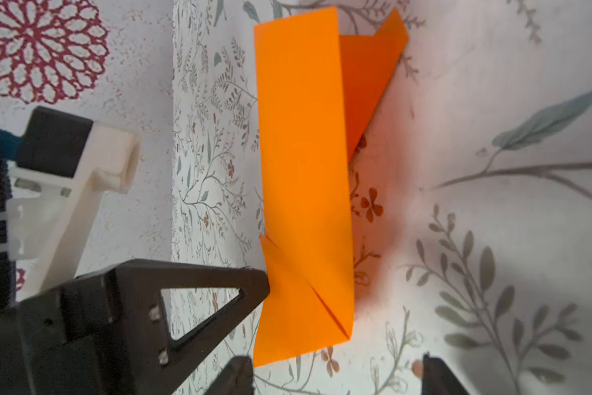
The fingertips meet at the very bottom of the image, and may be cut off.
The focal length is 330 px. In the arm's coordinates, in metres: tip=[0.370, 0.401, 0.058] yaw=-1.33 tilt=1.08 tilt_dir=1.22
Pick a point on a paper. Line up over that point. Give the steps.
Paper: pixel (325, 74)
Where the gripper would land: (418, 347)
Gap right in the image ≈ -0.016 m
Gap up in the image ≈ 0.087 m
Image right, in the arm's axes = (cos(yaw), sin(yaw)) = (cos(-1.33), sin(-1.33)) = (0.238, -0.971)
Image up, in the arm's axes = (-sin(yaw), cos(yaw)) = (0.971, 0.238)
Move = gap right × image right + gap up × image up = -0.016 × (0.238, -0.971) + 0.087 × (0.971, 0.238) = (0.081, 0.036) m
Goal = tip + move = (0.370, 0.401) + (0.081, 0.036) = (0.451, 0.437) m
Length of the move = √(0.081² + 0.036²) = 0.089 m
Lined up already (within 0.02 m)? 0.089 ≥ 0.02, so no
